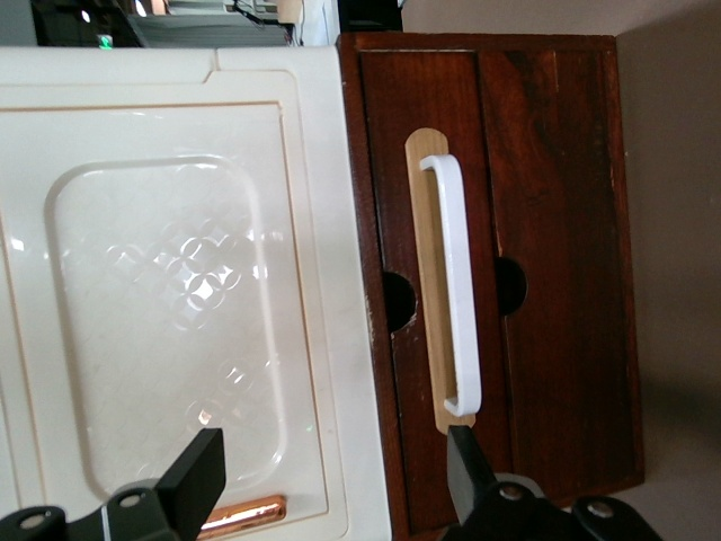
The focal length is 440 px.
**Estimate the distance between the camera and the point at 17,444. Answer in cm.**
24.4 cm

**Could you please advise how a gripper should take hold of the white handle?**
Close the jaws gently around the middle of the raised white bar, keeping clear of the wood behind it.

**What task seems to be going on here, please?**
Possibly opening a drawer by its handle

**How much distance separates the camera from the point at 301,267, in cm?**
27.5 cm

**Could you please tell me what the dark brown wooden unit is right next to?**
A glossy cream-white panelled surface

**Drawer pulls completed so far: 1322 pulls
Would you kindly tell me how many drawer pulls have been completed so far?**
1322 pulls

